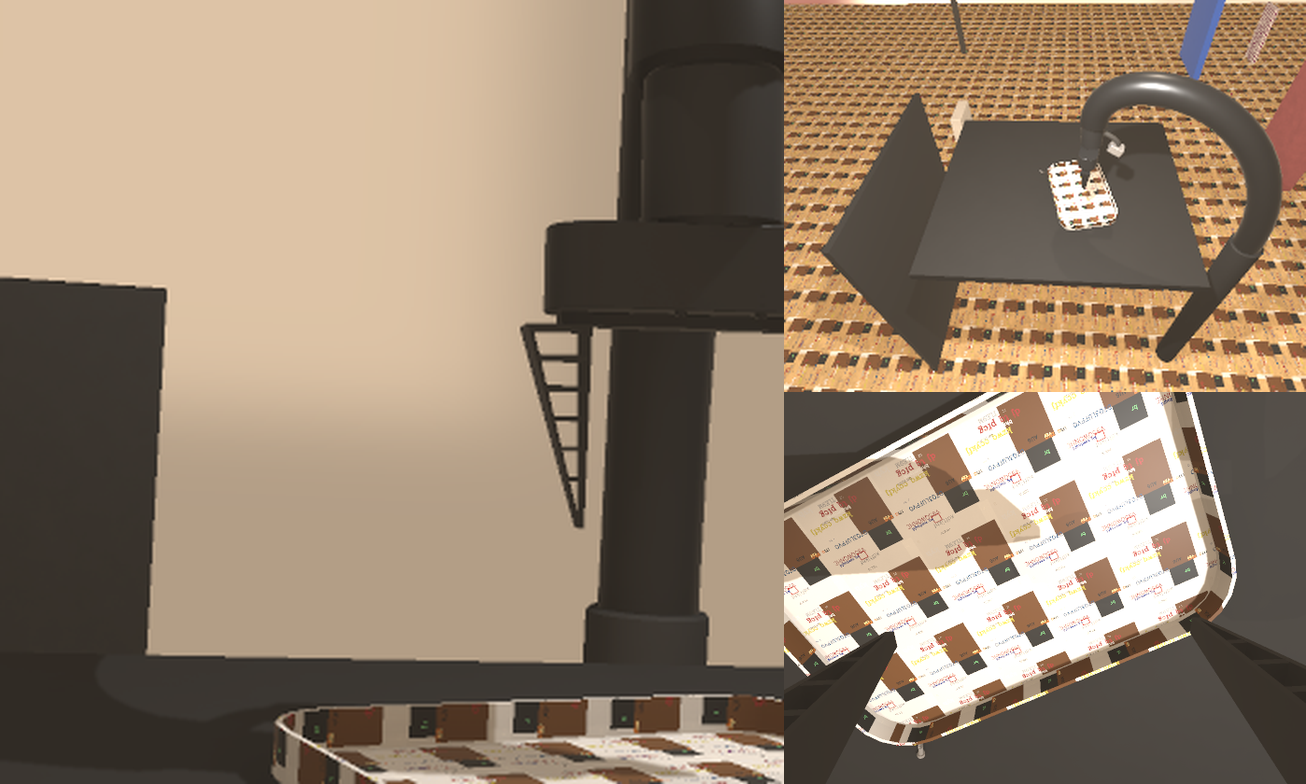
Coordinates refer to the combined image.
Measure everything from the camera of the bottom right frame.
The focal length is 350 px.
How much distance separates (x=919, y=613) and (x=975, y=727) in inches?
4.36

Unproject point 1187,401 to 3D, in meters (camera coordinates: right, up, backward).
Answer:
(0.073, 0.095, -0.179)

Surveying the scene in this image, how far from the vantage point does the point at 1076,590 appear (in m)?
0.238

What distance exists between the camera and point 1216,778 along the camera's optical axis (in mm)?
327

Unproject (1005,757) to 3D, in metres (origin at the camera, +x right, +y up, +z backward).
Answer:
(-0.034, -0.144, -0.302)

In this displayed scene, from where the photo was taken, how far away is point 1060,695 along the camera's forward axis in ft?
0.911

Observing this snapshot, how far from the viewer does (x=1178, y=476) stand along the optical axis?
0.695ft

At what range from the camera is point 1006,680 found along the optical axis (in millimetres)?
266

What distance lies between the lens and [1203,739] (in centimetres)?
30.6

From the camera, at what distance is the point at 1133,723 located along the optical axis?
0.294 meters

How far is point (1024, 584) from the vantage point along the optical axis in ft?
0.770

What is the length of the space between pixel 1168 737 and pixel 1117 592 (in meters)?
0.149

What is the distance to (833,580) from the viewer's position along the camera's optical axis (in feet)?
0.742

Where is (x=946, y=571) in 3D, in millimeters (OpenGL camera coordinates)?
(-64, 11, -228)

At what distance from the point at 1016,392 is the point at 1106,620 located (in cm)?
15.3
